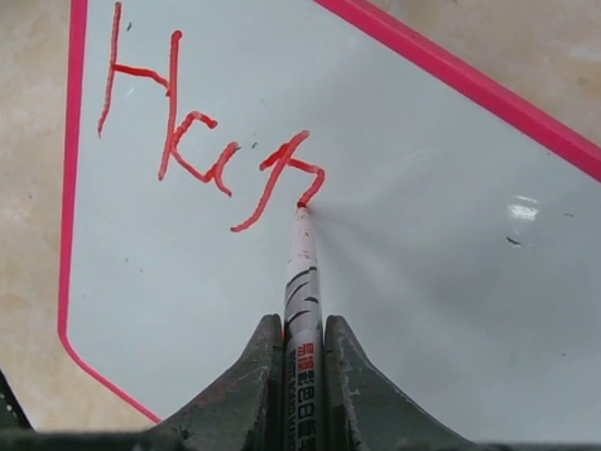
The spot at pixel (260,106) closer than 14cm to the lens? Reply YES or NO.
Answer: NO
Find the depth of the white marker at pixel (301,287). Give it in cm. If it isn't there, say 'none'.
Answer: 14.9cm.
